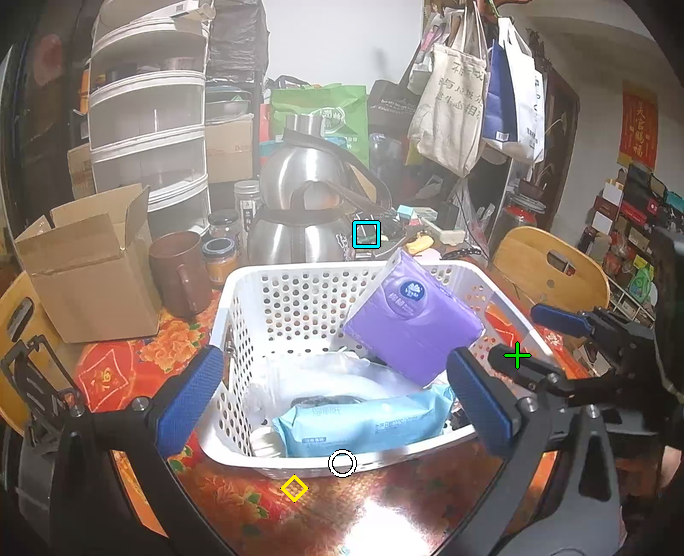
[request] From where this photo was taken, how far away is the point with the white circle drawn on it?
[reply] approximately 11.7 centimetres
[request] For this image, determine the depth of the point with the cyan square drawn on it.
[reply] approximately 53.0 centimetres
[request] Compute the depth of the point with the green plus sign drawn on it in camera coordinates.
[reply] approximately 12.3 centimetres
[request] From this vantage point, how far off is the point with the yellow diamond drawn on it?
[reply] approximately 18.5 centimetres
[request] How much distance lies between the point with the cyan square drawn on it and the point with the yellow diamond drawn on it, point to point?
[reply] approximately 45.6 centimetres
